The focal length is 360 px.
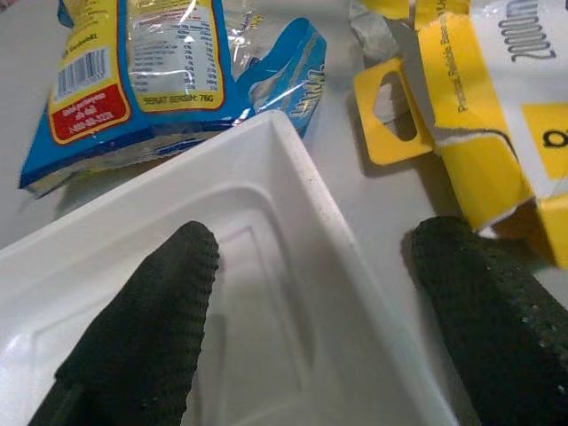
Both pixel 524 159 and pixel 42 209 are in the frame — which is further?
pixel 42 209

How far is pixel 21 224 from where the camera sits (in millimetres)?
176

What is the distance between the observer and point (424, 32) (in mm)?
112

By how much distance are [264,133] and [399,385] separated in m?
0.075

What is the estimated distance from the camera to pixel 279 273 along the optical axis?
11.1 centimetres

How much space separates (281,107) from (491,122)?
0.076m

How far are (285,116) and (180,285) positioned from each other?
0.185 feet

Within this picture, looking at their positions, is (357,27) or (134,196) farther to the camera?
(357,27)

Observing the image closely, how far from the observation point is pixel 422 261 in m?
0.093

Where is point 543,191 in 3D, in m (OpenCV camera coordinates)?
(0.057, -0.005, 0.079)

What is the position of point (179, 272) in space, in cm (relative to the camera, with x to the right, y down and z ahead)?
(-2.3, 1.3, 7.6)

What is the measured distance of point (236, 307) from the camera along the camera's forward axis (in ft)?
0.366

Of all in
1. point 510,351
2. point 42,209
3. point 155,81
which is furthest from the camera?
point 42,209

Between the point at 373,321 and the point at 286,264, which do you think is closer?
the point at 373,321

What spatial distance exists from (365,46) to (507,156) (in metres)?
0.083

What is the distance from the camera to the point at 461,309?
0.075 metres

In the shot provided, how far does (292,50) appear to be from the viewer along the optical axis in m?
0.151

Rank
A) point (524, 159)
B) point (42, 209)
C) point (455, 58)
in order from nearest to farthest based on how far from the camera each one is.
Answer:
point (524, 159) → point (455, 58) → point (42, 209)

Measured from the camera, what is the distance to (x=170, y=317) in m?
0.069

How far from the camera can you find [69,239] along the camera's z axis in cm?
11.8

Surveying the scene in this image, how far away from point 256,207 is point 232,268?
0.072 feet

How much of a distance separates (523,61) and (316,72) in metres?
0.073

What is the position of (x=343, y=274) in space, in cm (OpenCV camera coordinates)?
(1.2, 1.3, 7.7)
